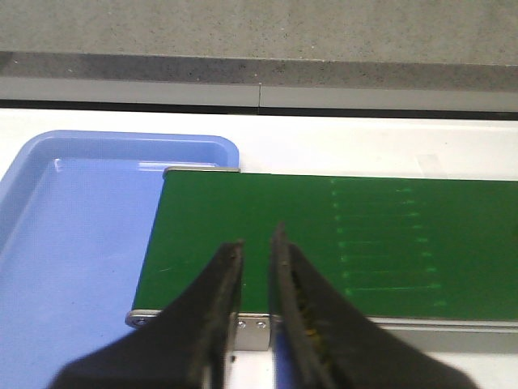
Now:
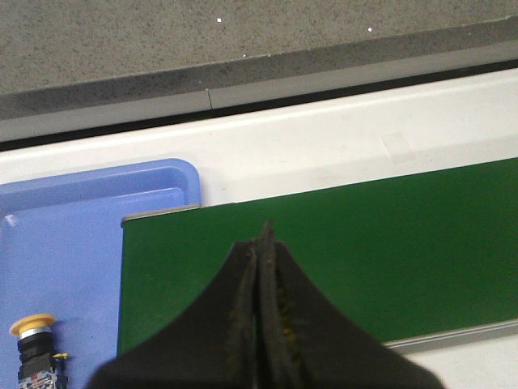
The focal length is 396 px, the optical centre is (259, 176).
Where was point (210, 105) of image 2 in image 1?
[259, 103]
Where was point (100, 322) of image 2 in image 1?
[123, 263]
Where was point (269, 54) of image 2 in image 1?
[323, 60]
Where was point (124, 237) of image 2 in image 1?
[164, 187]
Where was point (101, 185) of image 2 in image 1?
[148, 147]
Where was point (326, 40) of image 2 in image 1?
[377, 57]
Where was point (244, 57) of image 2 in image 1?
[301, 58]
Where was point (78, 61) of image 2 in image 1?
[152, 39]
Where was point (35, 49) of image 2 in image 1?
[117, 25]
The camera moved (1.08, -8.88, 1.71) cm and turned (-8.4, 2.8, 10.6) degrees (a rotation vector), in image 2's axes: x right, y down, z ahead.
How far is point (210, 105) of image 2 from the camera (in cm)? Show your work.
In image 1: (259, 103)
Lens distortion: small
With the camera's turn undone = (259, 103) rotated by (8.4, -2.8, -10.6) degrees = (220, 44)
Parallax in y = 44 - 105 = -61 px
Pixels from centre = 44 - 176 = -132 px
Depth = (focal length * move down - pixels from centre * move ahead) / parallax = (396 * (-8.88) - (-132) * 1.71) / (-61) = (-3516.48 - (-225.72)) / (-61) = -3290.76 / (-61) = 53.9 cm
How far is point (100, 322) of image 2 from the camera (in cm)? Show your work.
In image 1: (123, 263)
Lens distortion: small
With the camera's turn undone = (123, 263) rotated by (8.4, -2.8, -10.6) degrees = (118, 230)
Parallax in y = 230 - 322 = -92 px
Pixels from centre = 230 - 176 = 54 px
Depth = (focal length * move down - pixels from centre * move ahead) / parallax = (396 * (-8.88) - 54 * 1.71) / (-92) = (-3516.48 - 92.34) / (-92) = -3608.82 / (-92) = 39.2 cm
